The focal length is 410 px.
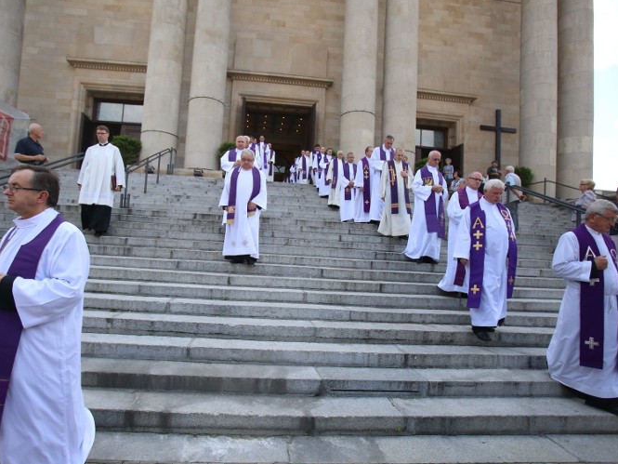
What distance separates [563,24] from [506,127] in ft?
15.1

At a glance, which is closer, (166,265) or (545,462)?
(545,462)

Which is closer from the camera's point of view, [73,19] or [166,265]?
[166,265]

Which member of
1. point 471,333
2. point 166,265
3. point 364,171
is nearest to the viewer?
point 471,333

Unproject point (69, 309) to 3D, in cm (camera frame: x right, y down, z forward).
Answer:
(-142, 46, 230)

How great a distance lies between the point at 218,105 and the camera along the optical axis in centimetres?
1536

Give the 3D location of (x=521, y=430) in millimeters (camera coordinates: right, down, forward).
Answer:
(1864, 1749, 3715)

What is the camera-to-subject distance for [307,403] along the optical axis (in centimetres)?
362

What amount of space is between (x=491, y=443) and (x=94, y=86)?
19690 mm

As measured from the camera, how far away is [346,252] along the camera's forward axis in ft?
25.5

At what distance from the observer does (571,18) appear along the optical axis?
18669 millimetres

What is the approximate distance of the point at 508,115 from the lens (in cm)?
2079

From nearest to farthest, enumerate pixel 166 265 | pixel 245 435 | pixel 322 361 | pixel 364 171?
pixel 245 435 → pixel 322 361 → pixel 166 265 → pixel 364 171

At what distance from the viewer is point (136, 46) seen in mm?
17806

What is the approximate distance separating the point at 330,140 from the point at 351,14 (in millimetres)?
5107

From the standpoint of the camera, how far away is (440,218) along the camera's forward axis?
309 inches

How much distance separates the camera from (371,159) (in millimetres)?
10600

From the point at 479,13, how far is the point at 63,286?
2395cm

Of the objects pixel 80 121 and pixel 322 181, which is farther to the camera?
pixel 80 121

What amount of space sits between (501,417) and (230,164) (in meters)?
9.59

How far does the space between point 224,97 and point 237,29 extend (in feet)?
14.5

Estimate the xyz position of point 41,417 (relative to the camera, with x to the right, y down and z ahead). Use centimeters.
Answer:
(-152, 105, 217)

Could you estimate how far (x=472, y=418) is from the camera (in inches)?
143
